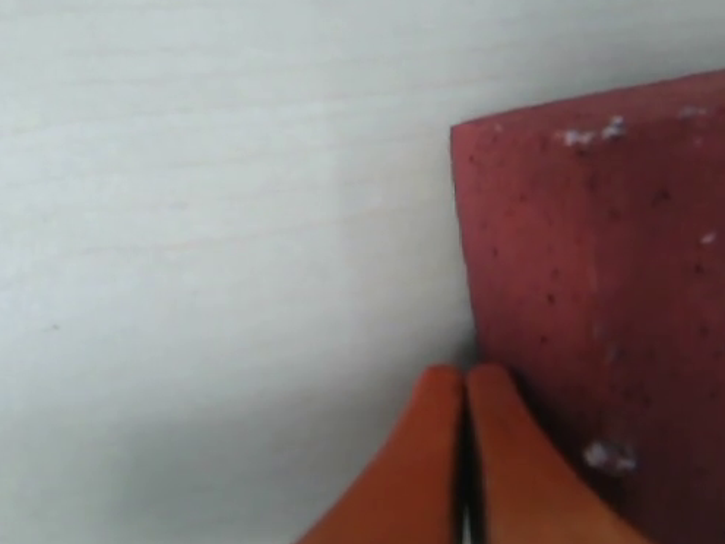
pre-approach TCP alignment for the red brick	27 millimetres to the right; 38 millimetres up
the red brick z-depth	85 millimetres
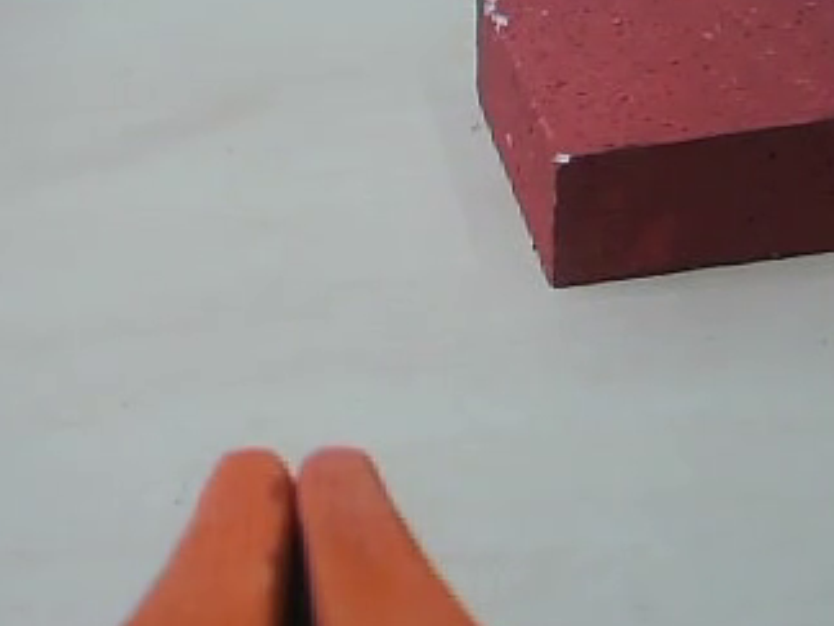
the red brick at pixel (709, 109) z-depth	389 millimetres
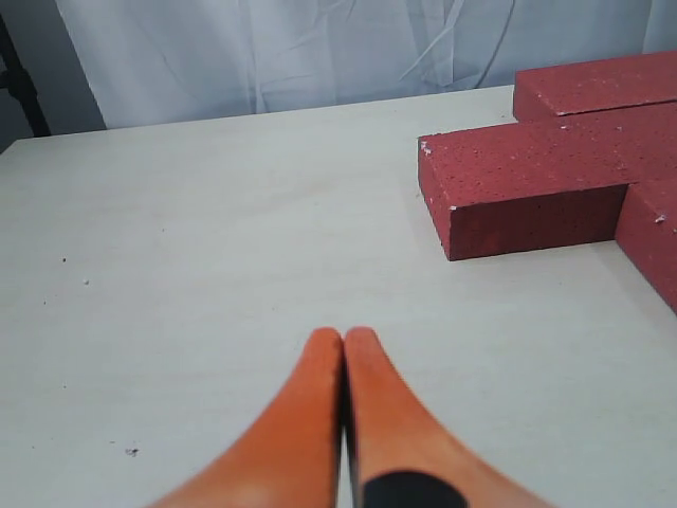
the red brick at pixel (513, 187) z-depth	388 millimetres
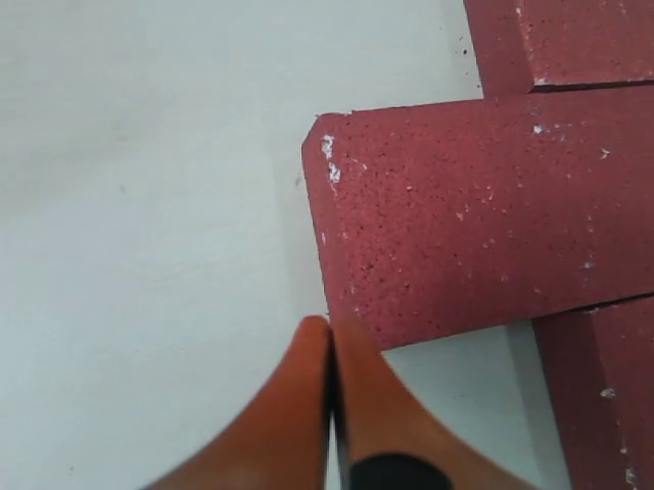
the red brick at pixel (596, 351) z-depth	263 millimetres
